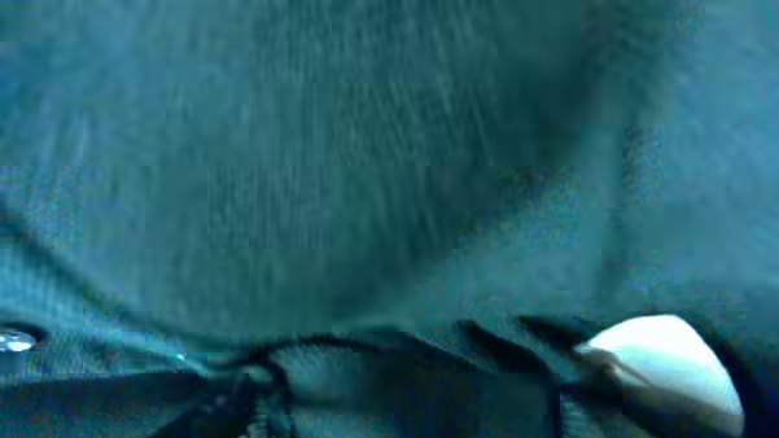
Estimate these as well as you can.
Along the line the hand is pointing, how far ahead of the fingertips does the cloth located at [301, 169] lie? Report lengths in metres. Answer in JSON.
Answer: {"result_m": 0.01}
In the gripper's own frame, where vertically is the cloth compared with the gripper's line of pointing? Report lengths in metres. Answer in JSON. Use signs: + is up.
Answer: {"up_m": 0.05}
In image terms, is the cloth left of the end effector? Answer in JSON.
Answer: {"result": true}
